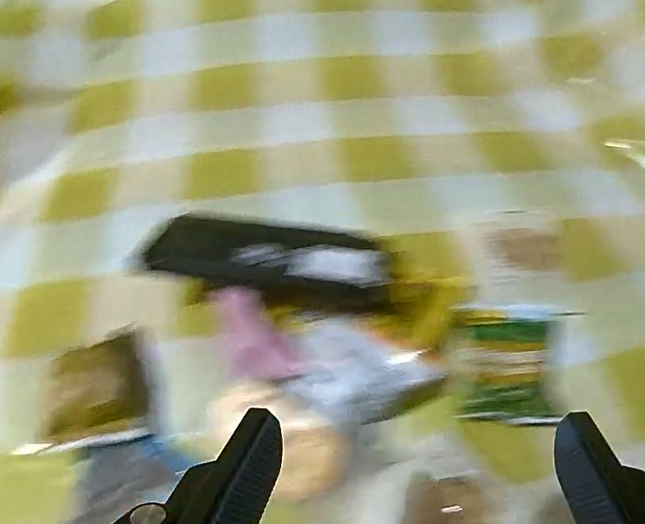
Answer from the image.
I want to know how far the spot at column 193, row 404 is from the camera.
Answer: Roughly 23.6 cm
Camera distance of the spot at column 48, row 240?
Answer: Roughly 31.5 cm
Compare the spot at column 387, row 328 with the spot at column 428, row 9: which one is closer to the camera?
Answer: The spot at column 387, row 328
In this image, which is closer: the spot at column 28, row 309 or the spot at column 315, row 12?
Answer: The spot at column 28, row 309
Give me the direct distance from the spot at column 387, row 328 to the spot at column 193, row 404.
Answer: Roughly 10.4 cm
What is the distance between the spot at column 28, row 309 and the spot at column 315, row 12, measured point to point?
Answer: Roughly 36.2 cm
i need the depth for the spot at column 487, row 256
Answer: Roughly 28.4 cm
